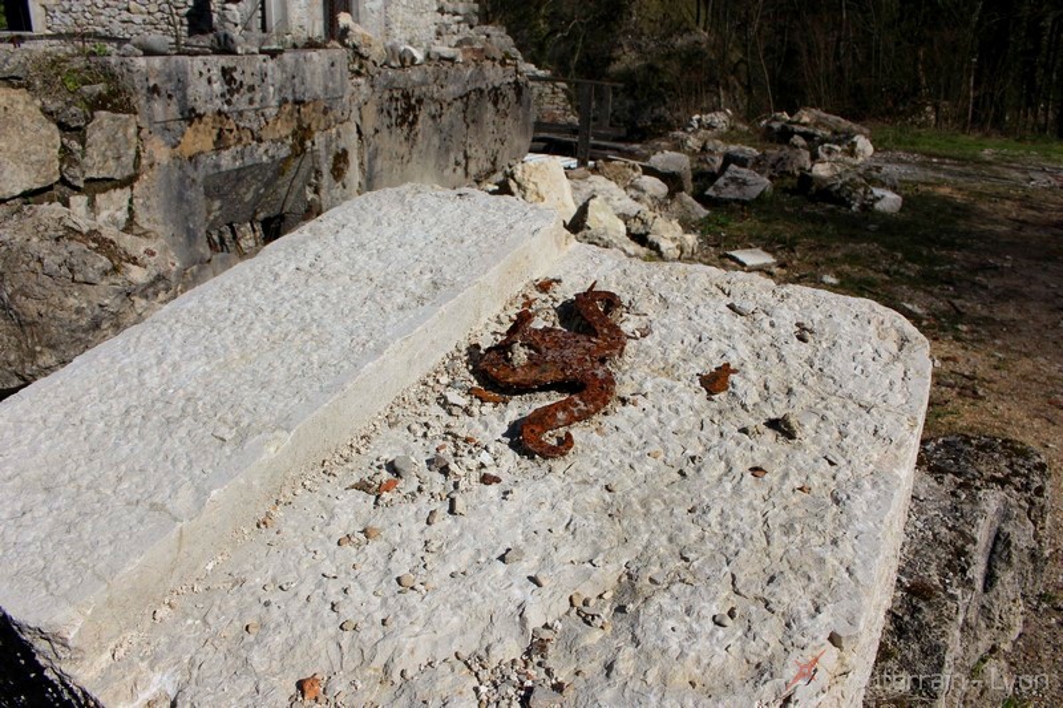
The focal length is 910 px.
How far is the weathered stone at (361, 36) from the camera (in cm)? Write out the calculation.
Edges: (335, 17), (385, 61)
True span ≈ 35.1 cm
Span in the image = √((385 - 335)² + (61 - 17)²) = 67 px
Distance = focal length × true span / span in the image = 910 × 35.1 / 67 = 476.7 cm
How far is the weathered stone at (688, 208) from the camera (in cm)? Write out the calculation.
Edges: (671, 196), (702, 220)
True span ≈ 32.2 cm
Span in the image = √((702 - 671)² + (220 - 196)²) = 39 px
Distance = focal length × true span / span in the image = 910 × 32.2 / 39 = 751.3 cm
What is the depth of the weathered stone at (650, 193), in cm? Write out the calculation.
Edges: (631, 181), (666, 199)
True span ≈ 33.2 cm
Span in the image = √((666 - 631)² + (199 - 181)²) = 39 px
Distance = focal length × true span / span in the image = 910 × 33.2 / 39 = 774.7 cm
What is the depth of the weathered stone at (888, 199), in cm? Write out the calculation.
Edges: (872, 202), (902, 202)
True span ≈ 26.0 cm
Span in the image = 902 - 872 = 30 px
Distance = focal length × true span / span in the image = 910 × 26.0 / 30 = 788.7 cm
